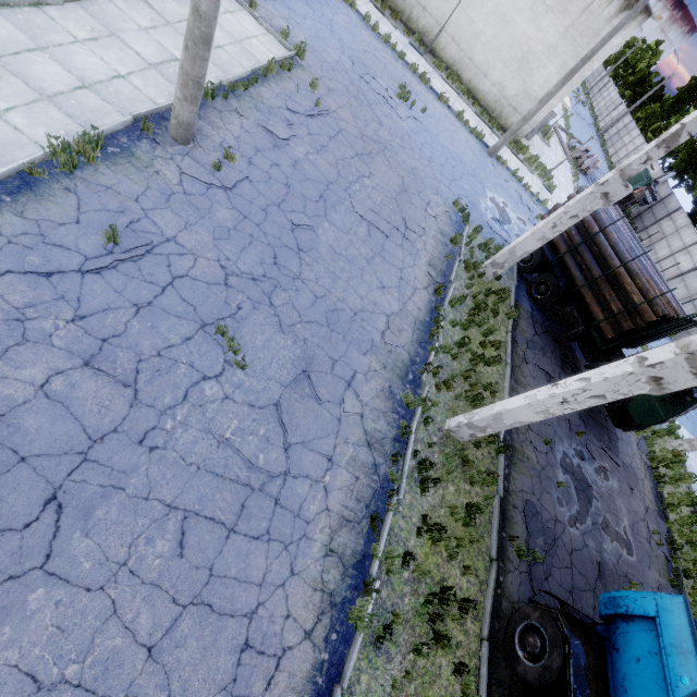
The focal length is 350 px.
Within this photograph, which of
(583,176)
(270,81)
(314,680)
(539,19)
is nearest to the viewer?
(314,680)

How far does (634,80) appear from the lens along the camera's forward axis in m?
59.2

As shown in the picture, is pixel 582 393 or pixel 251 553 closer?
pixel 251 553

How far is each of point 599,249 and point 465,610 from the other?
12325 millimetres

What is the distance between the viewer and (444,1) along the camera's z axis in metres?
20.1

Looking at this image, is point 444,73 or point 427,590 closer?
point 427,590

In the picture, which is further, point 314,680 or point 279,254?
point 279,254

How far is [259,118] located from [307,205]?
3.10 m

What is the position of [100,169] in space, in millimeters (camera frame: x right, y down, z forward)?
(-4815, -3482, 6773)

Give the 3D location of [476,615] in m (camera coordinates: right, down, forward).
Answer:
(2.63, 5.49, 7.15)

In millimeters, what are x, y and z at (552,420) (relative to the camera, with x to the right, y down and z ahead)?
(6926, 2456, 11820)

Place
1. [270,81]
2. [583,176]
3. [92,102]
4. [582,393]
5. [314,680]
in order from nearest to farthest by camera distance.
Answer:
[314,680], [582,393], [92,102], [270,81], [583,176]

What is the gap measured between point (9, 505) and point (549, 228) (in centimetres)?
1397

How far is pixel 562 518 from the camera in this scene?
9938mm

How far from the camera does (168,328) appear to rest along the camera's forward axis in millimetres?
6211

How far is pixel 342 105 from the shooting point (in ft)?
42.8

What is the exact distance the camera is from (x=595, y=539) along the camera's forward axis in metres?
10.4

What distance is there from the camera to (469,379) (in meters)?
10.3

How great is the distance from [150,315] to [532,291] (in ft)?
46.7

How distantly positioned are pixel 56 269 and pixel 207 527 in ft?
15.6

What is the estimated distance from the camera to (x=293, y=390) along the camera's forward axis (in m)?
7.04

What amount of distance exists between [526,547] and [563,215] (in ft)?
31.5

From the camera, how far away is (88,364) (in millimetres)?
5312
